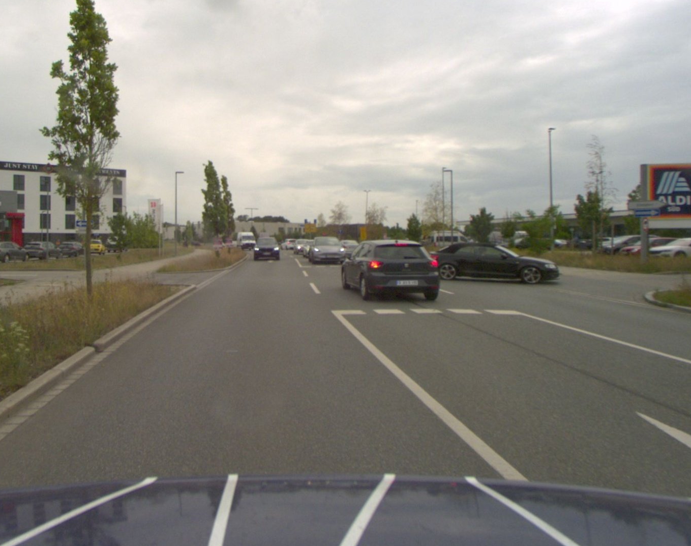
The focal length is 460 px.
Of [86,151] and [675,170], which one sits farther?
[675,170]

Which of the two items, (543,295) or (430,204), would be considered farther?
(430,204)

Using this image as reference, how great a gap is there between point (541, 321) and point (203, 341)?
660cm

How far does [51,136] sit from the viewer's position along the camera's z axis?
8.78 m

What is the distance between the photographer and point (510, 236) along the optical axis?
48.9 metres

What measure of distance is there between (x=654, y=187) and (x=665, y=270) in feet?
12.3

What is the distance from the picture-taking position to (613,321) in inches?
420

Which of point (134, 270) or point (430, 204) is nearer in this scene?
point (134, 270)

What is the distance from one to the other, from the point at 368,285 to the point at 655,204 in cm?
1622

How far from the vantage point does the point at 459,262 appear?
1840 centimetres

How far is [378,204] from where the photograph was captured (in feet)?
218

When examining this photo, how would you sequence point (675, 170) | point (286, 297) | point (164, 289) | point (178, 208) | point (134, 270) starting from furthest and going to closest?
point (178, 208) > point (675, 170) > point (134, 270) > point (164, 289) > point (286, 297)

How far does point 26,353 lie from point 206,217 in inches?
993

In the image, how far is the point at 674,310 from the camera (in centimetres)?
1223

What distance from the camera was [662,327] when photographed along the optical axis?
10288 millimetres

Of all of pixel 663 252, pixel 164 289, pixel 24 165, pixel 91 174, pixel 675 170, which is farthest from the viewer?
pixel 24 165

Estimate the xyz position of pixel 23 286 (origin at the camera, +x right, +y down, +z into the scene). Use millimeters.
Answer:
(-10519, 504, 13146)

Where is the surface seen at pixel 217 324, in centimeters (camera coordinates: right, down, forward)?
(-254, 101, 871)

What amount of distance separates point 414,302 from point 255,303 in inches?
152

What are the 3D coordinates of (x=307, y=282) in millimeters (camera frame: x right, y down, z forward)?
(-1572, 345, 16979)

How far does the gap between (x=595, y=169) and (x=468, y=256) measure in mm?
13306

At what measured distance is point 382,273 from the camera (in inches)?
433

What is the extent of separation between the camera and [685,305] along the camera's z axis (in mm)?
12222
